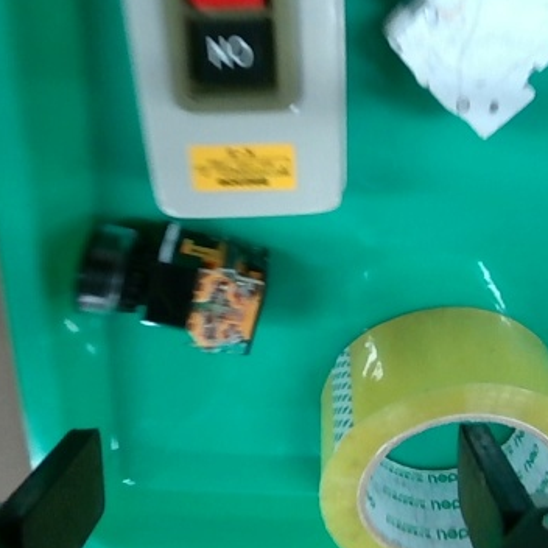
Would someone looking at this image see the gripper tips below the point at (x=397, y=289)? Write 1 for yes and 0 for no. 1
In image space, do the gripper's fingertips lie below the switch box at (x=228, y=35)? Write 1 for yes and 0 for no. 1
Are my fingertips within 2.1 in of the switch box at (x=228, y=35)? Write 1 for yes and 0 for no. 0
